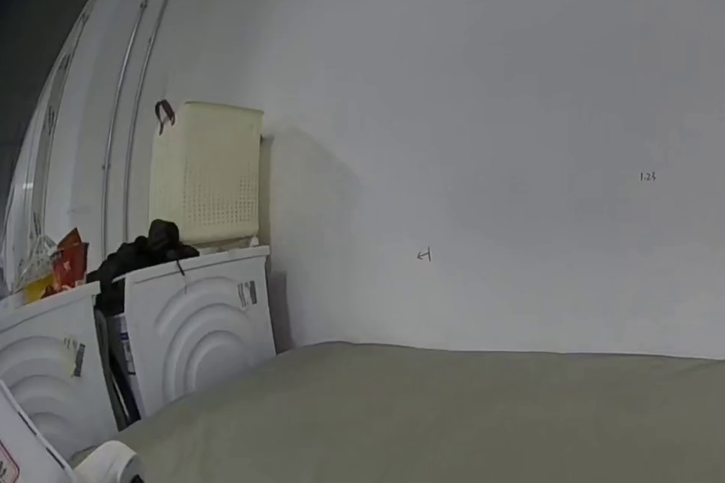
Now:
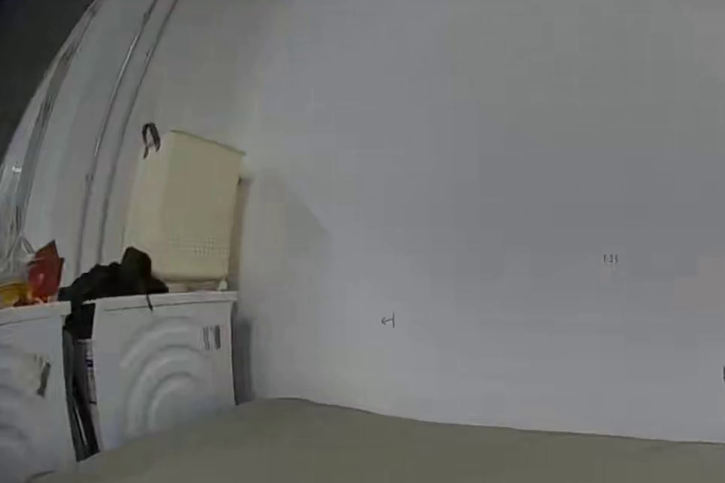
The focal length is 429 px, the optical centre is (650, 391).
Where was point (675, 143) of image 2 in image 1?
[707, 59]
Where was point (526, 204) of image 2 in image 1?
[557, 129]
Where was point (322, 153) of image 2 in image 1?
[342, 101]
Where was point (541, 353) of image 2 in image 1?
[581, 276]
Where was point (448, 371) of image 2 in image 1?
[488, 301]
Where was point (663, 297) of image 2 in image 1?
[703, 215]
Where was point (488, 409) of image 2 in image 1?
[529, 336]
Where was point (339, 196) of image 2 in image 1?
[364, 140]
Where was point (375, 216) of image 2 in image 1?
[403, 155]
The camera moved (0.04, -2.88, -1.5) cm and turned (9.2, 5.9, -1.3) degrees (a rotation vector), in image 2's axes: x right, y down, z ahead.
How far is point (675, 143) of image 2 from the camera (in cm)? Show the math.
Match in image 1: (707, 59)
Lens distortion: too large to triangulate
Depth ≈ 105.8 cm
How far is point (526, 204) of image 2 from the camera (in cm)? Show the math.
Match in image 1: (557, 129)
Lens distortion: too large to triangulate
Depth ≈ 106.2 cm
